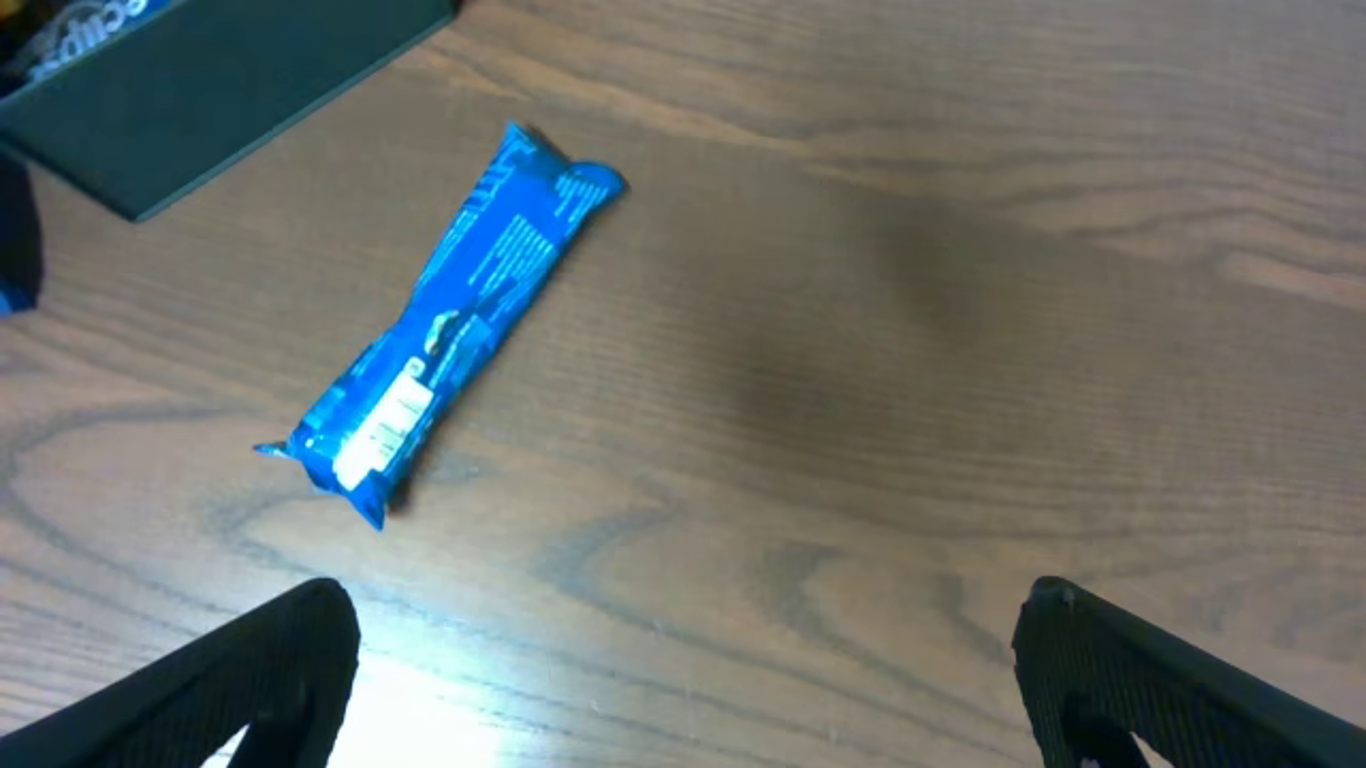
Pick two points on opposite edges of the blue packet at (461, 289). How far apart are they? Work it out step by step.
True span ≈ 16.8 cm
Opposite edges: (318, 488), (559, 154)
Span in pixels = √((559 − 318)² + (488 − 154)²) = 412 px
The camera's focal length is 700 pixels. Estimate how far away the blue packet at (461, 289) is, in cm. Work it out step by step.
Distance = focal length × true span / span in pixels = 700 × 16.8 / 412 = 28.5 cm
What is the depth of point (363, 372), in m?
0.271
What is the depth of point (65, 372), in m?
0.296
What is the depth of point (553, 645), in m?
0.289
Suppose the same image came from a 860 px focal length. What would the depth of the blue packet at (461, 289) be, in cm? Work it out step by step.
Distance = focal length × true span / span in pixels = 860 × 16.8 / 412 = 35.1 cm
